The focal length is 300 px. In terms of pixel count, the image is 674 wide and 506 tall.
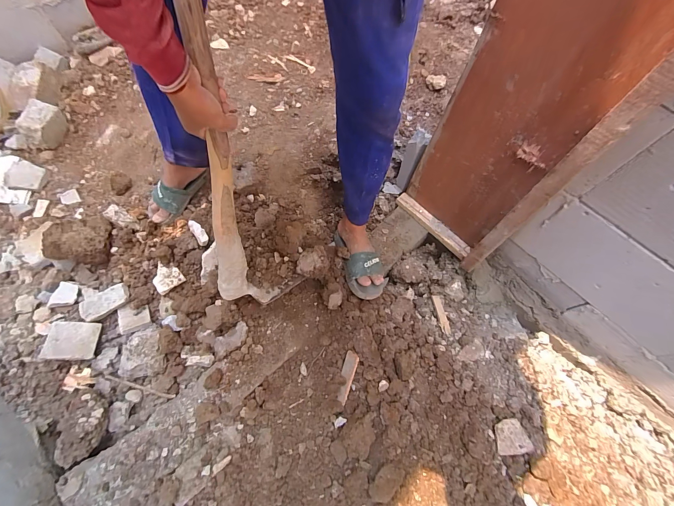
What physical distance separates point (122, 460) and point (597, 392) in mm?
1198

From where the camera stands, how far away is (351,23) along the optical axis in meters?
0.459

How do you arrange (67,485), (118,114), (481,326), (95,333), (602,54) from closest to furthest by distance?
(602,54) < (67,485) < (95,333) < (481,326) < (118,114)

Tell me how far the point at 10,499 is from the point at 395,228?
1.047 meters

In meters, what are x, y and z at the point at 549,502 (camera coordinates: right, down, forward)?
(0.466, 0.547, 0.657)

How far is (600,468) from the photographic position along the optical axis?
72.1 cm

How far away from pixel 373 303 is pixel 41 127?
1.178 metres

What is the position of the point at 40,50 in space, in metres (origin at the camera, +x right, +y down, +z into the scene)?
(-1.104, -0.755, 1.115)

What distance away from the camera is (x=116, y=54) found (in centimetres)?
110.5

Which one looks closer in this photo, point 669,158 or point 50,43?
point 669,158

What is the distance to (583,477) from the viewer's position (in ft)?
2.313

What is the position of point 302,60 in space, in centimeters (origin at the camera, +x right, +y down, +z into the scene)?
(-13.0, -72.4, 113.0)

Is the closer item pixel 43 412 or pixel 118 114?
pixel 43 412

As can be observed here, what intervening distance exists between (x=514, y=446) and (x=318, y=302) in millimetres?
590

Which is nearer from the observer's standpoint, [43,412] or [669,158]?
[669,158]

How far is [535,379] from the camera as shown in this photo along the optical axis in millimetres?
810

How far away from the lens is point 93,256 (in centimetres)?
79.3

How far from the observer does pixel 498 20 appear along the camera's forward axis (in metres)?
0.535

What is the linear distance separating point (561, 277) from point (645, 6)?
56.7 cm

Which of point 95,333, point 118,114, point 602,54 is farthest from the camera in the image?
point 118,114

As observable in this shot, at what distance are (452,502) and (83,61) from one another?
1781mm

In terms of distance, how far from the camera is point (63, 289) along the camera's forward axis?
0.788 meters

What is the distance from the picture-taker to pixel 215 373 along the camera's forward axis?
2.459 feet
